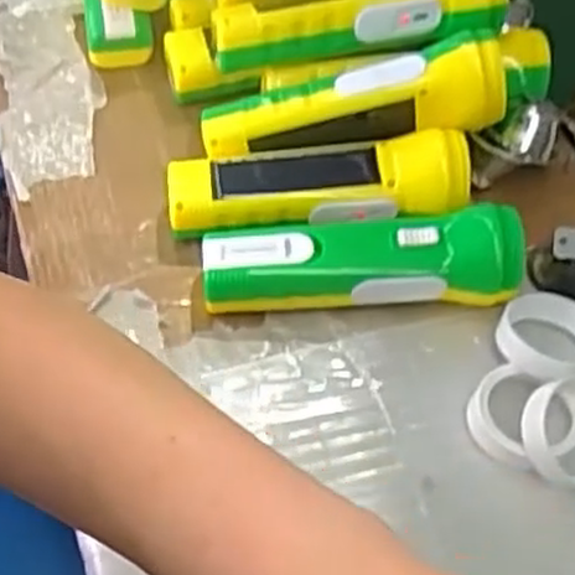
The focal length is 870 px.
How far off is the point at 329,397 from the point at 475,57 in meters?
0.198

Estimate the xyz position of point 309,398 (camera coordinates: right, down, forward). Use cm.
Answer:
(1.1, 5.8, 45.6)

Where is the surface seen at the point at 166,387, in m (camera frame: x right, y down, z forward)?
(-0.041, 0.034, 0.293)

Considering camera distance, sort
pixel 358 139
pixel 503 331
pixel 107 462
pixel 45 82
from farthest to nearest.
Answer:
pixel 45 82, pixel 358 139, pixel 503 331, pixel 107 462

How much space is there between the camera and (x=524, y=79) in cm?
54.8

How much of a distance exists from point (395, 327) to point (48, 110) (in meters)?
0.267

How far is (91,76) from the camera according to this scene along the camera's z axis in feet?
1.896

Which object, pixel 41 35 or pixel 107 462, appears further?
pixel 41 35

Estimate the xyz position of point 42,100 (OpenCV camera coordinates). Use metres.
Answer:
(-0.160, -0.121, 0.570)

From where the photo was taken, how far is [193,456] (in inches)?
10.65

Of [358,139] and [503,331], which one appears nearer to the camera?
[503,331]

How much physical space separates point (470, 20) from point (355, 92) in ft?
0.249

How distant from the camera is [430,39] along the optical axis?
1.734ft

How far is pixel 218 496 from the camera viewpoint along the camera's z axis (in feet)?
0.855

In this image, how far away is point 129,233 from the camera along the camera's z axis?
506 mm

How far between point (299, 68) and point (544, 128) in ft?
0.468

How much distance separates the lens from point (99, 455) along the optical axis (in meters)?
0.275

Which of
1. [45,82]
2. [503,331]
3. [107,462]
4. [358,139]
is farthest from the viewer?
[45,82]

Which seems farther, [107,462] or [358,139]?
[358,139]

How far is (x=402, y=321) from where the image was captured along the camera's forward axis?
489mm

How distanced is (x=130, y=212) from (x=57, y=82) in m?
0.117

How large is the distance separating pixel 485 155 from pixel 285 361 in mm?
172

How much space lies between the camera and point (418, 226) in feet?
1.572
